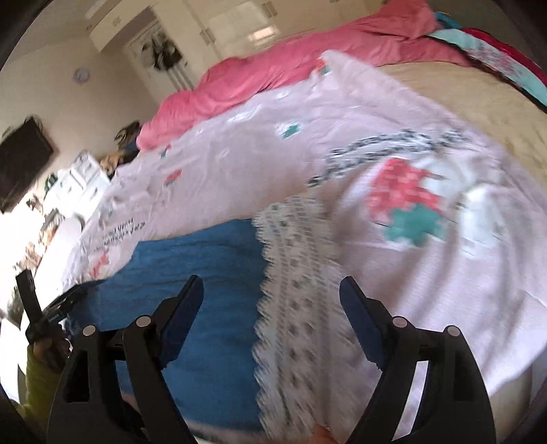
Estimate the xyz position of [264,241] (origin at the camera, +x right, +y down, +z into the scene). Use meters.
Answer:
(-0.007, 0.017, 0.204)

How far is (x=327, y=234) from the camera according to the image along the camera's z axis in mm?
172

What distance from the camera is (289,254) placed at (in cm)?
18.1

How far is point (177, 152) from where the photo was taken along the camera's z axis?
0.571 m

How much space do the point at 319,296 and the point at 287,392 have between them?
0.079 metres

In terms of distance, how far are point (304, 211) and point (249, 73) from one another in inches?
28.94

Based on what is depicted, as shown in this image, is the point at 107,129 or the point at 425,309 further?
the point at 107,129

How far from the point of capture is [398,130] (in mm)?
236

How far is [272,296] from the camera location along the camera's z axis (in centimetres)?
16.8

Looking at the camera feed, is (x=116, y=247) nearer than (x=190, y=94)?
Yes

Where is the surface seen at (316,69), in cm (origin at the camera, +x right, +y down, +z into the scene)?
(12.2, -42.5, 44.8)

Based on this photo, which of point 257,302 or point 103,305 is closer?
point 257,302

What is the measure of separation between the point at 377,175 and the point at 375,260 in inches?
3.87

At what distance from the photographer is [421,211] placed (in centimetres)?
14.7

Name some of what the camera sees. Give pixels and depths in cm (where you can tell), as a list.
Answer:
- lace cuff (297, 273)
- pants (198, 260): 23.0 cm

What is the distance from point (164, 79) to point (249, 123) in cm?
327.0

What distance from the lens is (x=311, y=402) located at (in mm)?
105

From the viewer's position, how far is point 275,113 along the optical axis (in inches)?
17.37
